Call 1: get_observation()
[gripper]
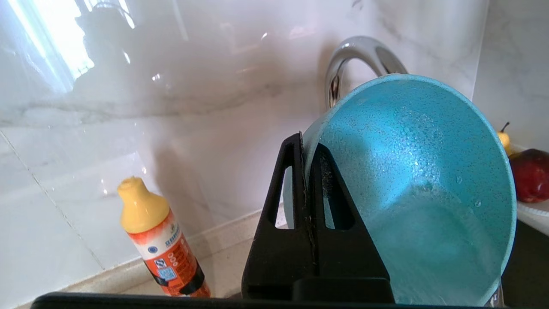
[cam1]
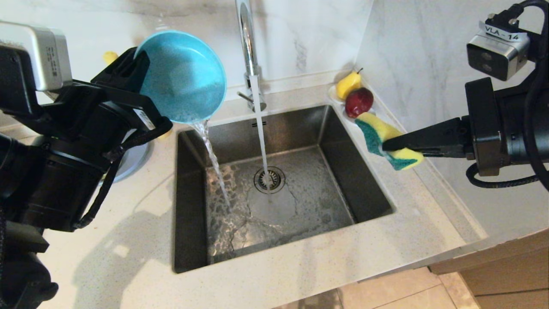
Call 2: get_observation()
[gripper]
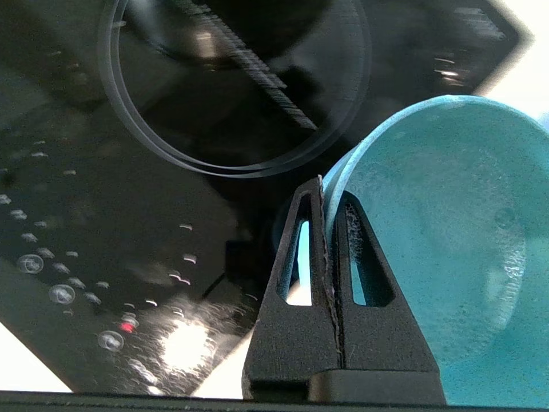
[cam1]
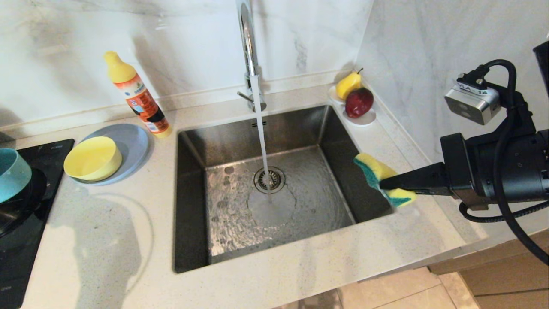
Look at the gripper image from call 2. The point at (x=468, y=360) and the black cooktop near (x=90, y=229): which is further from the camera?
The black cooktop near (x=90, y=229)

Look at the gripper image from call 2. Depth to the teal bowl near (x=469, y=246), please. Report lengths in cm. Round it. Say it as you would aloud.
Sixteen centimetres

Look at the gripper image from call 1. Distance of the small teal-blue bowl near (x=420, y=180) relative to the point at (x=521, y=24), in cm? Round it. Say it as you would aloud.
Fifty-four centimetres

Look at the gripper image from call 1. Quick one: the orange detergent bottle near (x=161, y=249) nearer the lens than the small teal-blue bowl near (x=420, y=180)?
Nope

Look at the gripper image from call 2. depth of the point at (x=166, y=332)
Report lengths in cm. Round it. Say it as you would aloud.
Twenty-six centimetres

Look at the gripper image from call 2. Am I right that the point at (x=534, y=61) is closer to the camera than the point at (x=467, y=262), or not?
Nope

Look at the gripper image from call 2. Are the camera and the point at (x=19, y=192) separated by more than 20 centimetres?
Yep

